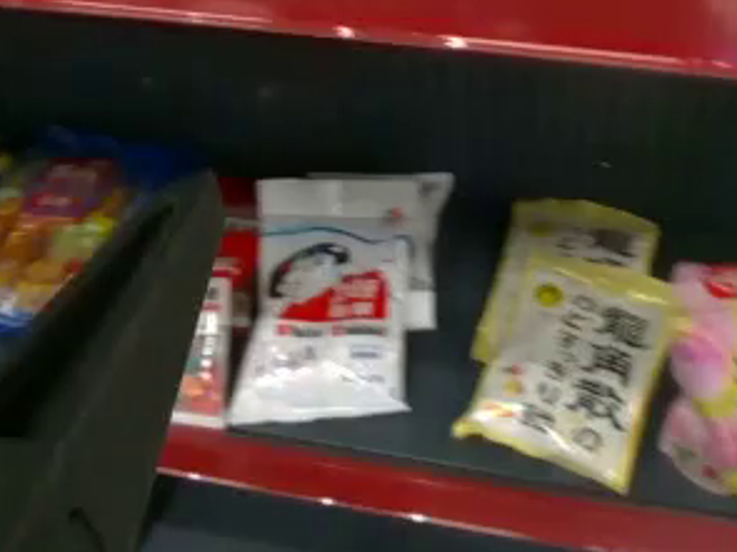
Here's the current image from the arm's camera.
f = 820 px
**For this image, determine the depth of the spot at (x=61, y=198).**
81.0cm

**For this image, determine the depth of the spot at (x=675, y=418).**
56.8cm

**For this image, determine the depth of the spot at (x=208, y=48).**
75.9cm

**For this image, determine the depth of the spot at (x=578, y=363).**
63.8cm

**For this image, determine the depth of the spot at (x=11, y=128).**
90.8cm

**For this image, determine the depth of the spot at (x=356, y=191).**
73.9cm

